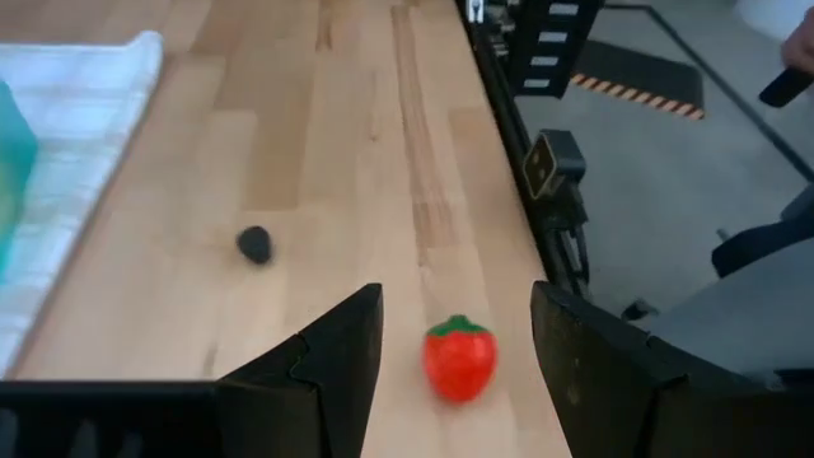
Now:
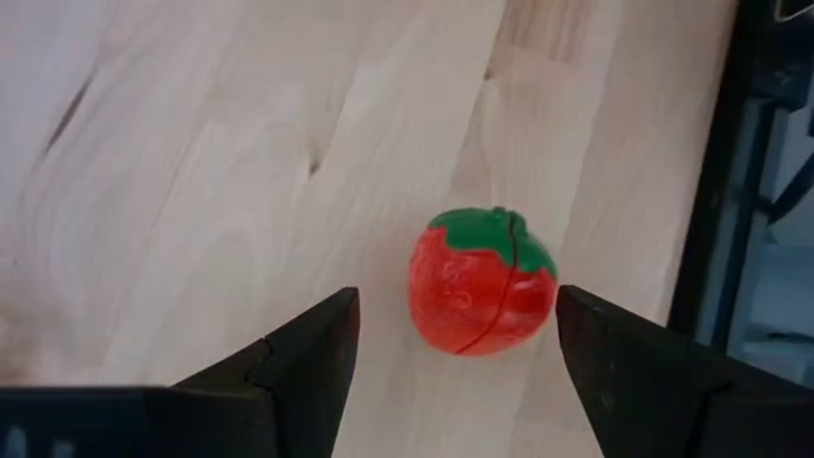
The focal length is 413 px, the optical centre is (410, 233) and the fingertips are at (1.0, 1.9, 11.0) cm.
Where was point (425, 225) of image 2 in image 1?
[420, 341]
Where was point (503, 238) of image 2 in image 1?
[460, 325]
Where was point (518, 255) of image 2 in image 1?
[469, 328]
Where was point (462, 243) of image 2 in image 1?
[443, 335]
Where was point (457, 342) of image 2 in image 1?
[461, 385]
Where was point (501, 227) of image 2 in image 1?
[458, 321]
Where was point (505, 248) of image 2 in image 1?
[464, 328]
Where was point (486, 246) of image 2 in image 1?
[454, 330]
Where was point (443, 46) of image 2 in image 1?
[393, 259]
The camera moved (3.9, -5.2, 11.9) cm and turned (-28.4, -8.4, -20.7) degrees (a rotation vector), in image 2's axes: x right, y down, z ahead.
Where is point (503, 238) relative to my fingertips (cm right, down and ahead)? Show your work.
Same point in image 1: (460, 325)
Lens distortion: small
With the camera's turn undone = (460, 325) rotated by (28.4, 8.4, 20.7) degrees = (524, 144)
Shift in y = 144 − 238 = -94 px
Pixels from centre = 144 − 233 = -89 px
Depth = (focal length × move down − pixels from centre × move ahead) ÷ shift = (413 × (-5.2) − (-89) × 11.9) ÷ (-94) = (-2147.6 − (-1059.1)) ÷ (-94) = -1088.5 ÷ (-94) = 11.6 cm
Right of the camera = (x − centre x) × depth ÷ focal length = (503 − 410) × 11.6 ÷ 413 = 2.6 cm
Down from the camera = (y − centre y) × depth ÷ focal length = (238 − 233) × 11.6 ÷ 413 = 0.1 cm
From the fingertips = (right, down, depth) − fingertips = (2.6, 0.1, 11.6) − (1.0, 1.9, 11.0) = (1.6, -1.8, 0.6) cm
If I closed now, would that point be between the fingertips? maybe
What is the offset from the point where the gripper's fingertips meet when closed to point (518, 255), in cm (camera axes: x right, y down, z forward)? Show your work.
Same point in image 1: (469, 328)
Lens distortion: small
With the camera's turn undone = (469, 328) rotated by (28.4, 8.4, 20.7) degrees = (531, 150)
Shift in y = 150 − 255 = -105 px
Pixels from centre = 150 − 233 = -83 px
Depth = (focal length × move down − pixels from centre × move ahead) ÷ shift = (413 × (-5.2) − (-83) × 11.9) ÷ (-105) = (-2147.6 − (-987.7)) ÷ (-105) = -1159.9 ÷ (-105) = 11.0 cm
Right of the camera = (x − centre x) × depth ÷ focal length = (518 − 410) × 11.0 ÷ 413 = 2.9 cm
Down from the camera = (y − centre y) × depth ÷ focal length = (255 − 233) × 11.0 ÷ 413 = 0.6 cm
From the fingertips = (right, down, depth) − fingertips = (2.9, 0.6, 11.0) − (1.0, 1.9, 11.0) = (1.9, -1.3, 0.0) cm
If I closed now, would that point be between the fingertips? maybe
